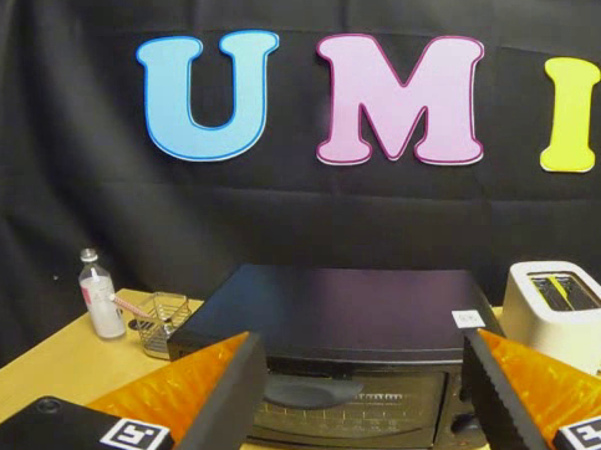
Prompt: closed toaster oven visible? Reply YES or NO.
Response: YES

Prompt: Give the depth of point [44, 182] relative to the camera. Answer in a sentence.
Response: The camera is separated from point [44, 182] by 86.6 centimeters.

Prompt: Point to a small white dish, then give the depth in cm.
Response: No small white dish in view, so I can't say.

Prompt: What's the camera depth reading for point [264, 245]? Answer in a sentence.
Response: The camera's distance to point [264, 245] comes out to 89.3 centimeters.

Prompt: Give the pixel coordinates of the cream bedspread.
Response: I can't see the cream bedspread here.

